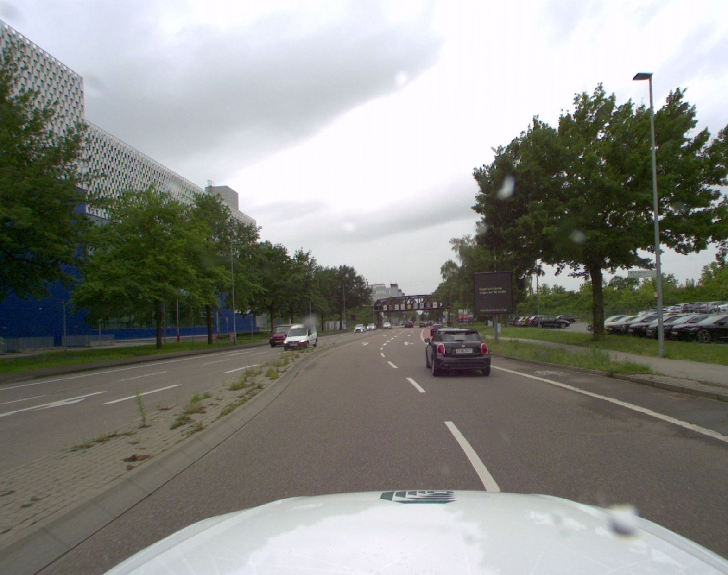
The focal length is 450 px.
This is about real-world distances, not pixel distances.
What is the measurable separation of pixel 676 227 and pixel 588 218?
4.59 metres

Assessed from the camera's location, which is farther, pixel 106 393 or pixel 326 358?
pixel 326 358

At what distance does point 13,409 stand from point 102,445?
24.4 feet

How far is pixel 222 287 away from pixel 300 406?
3855cm

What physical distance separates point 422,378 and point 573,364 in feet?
17.9

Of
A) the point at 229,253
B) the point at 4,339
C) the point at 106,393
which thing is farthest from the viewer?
the point at 229,253

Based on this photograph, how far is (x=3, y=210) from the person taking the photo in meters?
21.2

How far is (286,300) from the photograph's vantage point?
65502 millimetres

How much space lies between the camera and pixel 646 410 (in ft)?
23.1

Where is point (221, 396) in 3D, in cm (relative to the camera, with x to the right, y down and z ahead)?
(-279, 217, 921)

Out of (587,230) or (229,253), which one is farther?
(229,253)

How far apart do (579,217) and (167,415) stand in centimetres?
1927

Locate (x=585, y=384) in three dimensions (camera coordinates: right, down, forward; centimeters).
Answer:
(539, 232, 1024)

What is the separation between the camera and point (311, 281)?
230 ft

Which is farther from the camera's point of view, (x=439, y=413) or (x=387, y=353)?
(x=387, y=353)

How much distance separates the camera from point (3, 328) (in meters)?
43.0

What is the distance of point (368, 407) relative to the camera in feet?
27.1

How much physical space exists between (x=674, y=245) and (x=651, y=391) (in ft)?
47.9

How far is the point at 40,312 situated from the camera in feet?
153

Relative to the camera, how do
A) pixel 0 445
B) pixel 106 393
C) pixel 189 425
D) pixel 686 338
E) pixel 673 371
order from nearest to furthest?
1. pixel 189 425
2. pixel 0 445
3. pixel 673 371
4. pixel 106 393
5. pixel 686 338

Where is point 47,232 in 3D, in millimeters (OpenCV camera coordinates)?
(-15492, -2575, 24410)

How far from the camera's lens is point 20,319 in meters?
44.6

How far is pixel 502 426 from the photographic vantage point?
6.32 m
